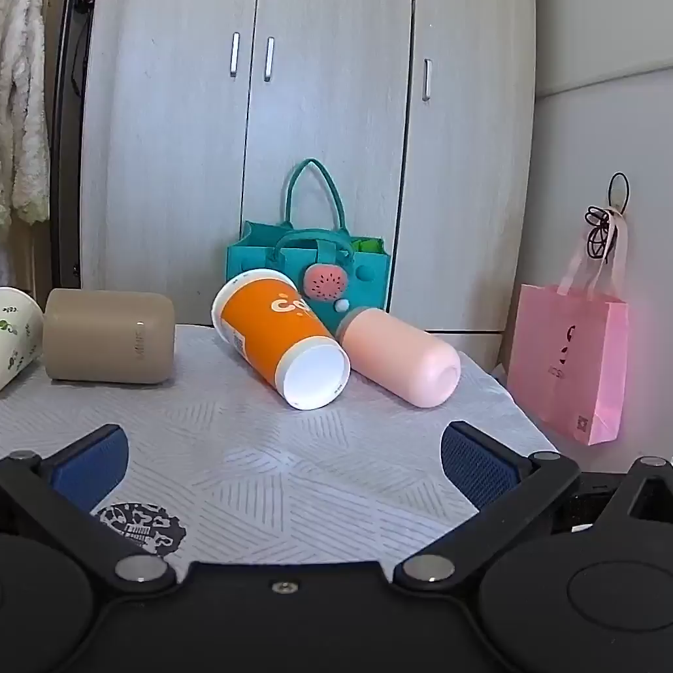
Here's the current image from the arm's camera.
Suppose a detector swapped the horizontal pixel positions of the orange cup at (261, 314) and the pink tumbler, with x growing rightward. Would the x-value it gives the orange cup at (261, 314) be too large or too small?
Too large
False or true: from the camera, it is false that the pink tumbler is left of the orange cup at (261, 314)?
True
